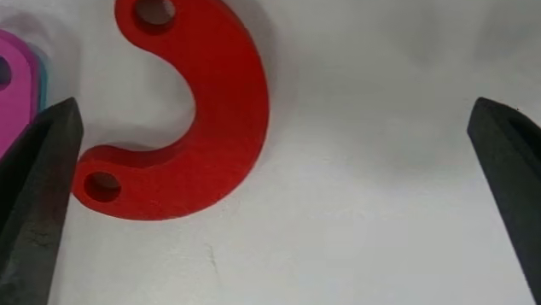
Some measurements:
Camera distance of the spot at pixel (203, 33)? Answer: 126 mm
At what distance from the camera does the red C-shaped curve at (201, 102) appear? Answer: 135 mm
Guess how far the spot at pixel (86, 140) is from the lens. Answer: 145 mm
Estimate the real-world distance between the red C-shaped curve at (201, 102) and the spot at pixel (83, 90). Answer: 31 mm
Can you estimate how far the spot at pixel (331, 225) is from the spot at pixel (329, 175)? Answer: 17 mm
